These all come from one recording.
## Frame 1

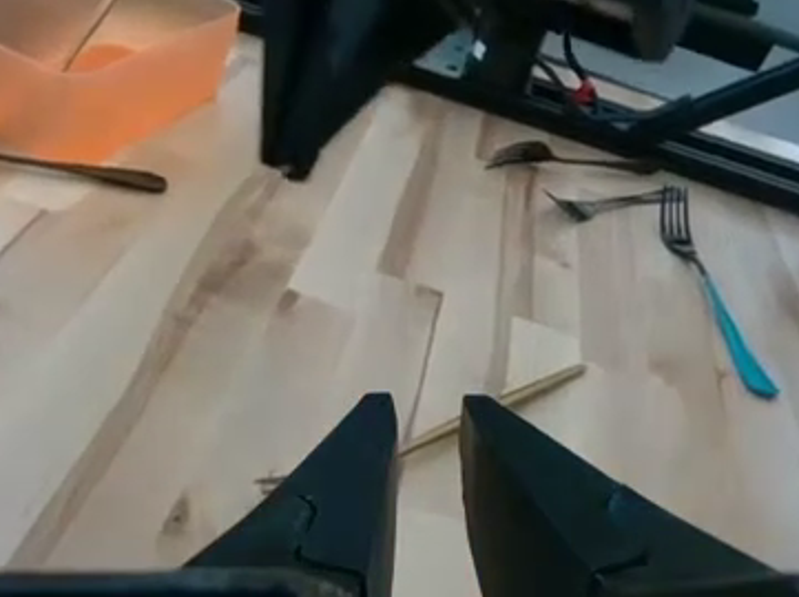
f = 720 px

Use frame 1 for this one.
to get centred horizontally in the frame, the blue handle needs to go left.
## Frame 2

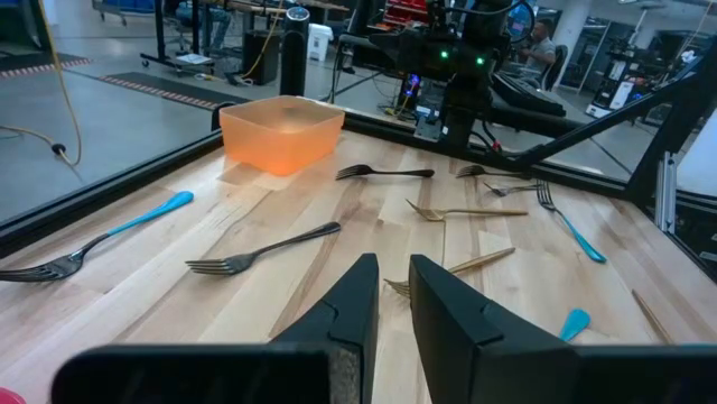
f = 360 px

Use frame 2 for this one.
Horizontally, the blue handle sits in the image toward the left.
